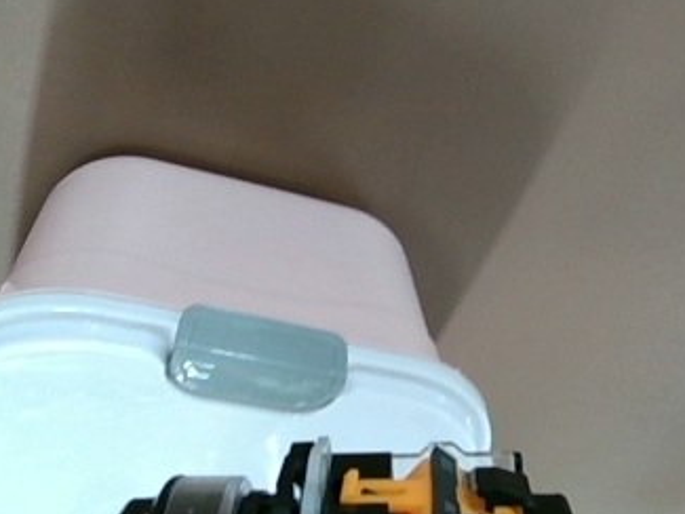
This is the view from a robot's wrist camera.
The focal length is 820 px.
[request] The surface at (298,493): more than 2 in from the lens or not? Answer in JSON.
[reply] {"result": true}
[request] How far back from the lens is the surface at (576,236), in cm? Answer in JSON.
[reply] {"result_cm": 48.3}
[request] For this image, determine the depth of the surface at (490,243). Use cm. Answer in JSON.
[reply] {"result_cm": 48.4}
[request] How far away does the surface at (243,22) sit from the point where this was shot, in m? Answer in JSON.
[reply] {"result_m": 0.383}
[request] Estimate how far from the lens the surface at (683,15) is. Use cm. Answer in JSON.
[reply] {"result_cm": 38.9}
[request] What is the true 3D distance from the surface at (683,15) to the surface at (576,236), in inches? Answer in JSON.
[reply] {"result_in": 5.7}
